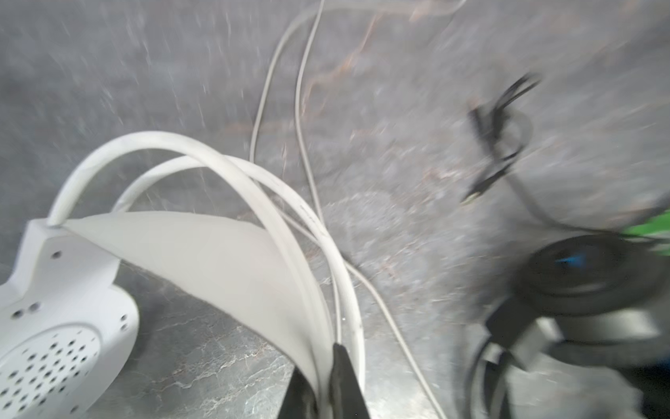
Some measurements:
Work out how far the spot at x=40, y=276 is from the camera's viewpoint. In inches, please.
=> 4.6 inches.
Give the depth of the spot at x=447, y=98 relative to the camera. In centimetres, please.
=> 27.6 centimetres.
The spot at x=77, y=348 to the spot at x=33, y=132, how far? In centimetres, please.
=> 18.2 centimetres.
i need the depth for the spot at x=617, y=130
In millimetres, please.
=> 307 millimetres.
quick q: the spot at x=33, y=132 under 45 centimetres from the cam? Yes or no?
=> Yes.
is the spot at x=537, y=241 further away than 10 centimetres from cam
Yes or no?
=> Yes.
